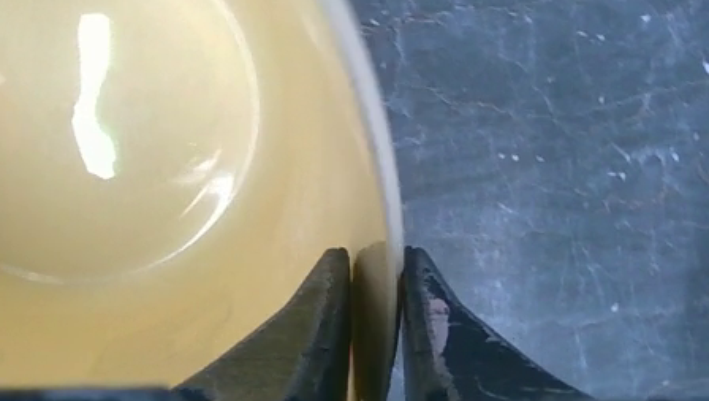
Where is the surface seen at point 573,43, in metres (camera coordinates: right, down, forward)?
(0.115, -0.082, 0.352)

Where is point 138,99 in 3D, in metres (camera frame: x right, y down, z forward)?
(-0.065, -0.031, 0.208)

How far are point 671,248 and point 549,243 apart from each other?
0.070 meters

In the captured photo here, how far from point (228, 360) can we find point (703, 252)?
356 mm

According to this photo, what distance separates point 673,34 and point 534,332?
0.583 ft

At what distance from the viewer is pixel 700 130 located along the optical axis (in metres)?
0.363

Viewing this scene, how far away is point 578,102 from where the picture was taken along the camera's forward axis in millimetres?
357

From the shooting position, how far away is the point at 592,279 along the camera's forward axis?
1.228 feet

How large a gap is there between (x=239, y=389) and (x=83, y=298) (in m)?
0.154

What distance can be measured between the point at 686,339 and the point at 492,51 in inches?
7.81

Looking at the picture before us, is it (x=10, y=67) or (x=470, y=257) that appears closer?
(x=10, y=67)

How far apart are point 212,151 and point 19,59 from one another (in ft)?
0.202

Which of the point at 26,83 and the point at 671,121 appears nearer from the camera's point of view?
the point at 26,83

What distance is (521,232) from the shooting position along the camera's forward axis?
0.368 m

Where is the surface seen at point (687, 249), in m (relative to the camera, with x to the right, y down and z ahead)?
(0.186, 0.027, 0.374)

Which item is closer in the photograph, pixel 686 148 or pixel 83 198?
pixel 83 198

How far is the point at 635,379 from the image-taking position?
386 millimetres

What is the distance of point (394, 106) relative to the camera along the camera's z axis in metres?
0.354

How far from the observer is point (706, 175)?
14.45 inches

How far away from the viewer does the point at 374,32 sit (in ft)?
1.137

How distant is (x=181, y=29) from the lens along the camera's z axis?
205mm
